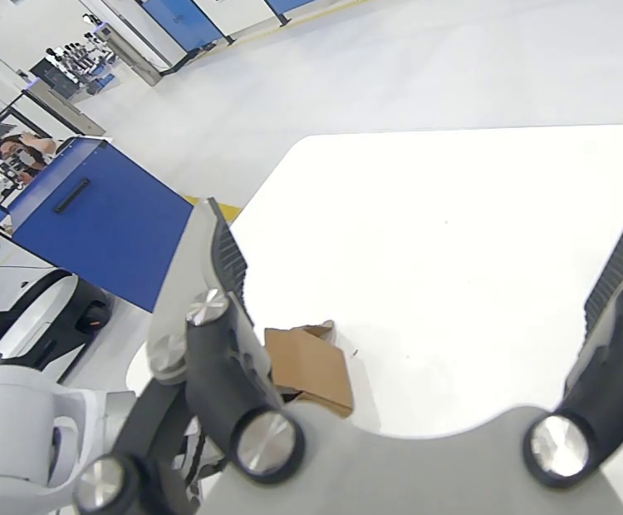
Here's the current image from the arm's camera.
Give me the depth of pixel (x=271, y=8). [meters] A rough figure will do.

4.5 metres

please estimate depth for pixel (x=516, y=17)
[meters] A rough figure will do.

1.9 metres

Depth-wise, pixel (x=532, y=67) or pixel (x=601, y=365): which comes first?

Pixel (x=601, y=365)

